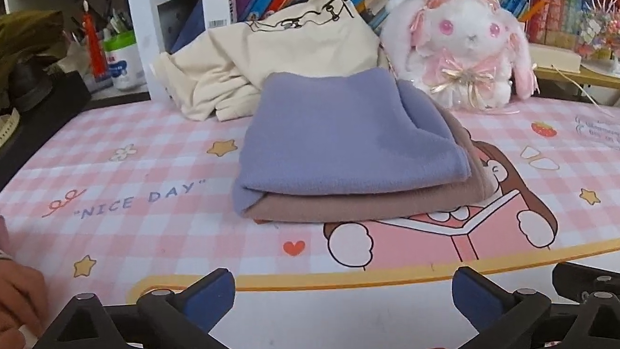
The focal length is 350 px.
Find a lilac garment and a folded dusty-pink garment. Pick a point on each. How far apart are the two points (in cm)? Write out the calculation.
Lilac garment: pixel (344, 135), depth ~ 29.6 cm
Folded dusty-pink garment: pixel (381, 203), depth ~ 27.3 cm
Difference in the image plane ~ 6.4 cm
Depth difference = 29.6 - 27.3 = 2.3 cm
Straight-line distance = sqrt(difference in the image plane**2 + depth difference**2) = sqrt(6.4**2 + 2.3**2) = 6.8 cm
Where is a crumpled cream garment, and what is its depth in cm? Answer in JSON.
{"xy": [286, 50], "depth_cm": 45.5}
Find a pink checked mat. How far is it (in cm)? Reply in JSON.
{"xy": [131, 191], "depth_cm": 31.8}
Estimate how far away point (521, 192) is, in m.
0.309
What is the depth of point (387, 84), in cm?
37.2
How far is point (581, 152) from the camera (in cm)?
36.8
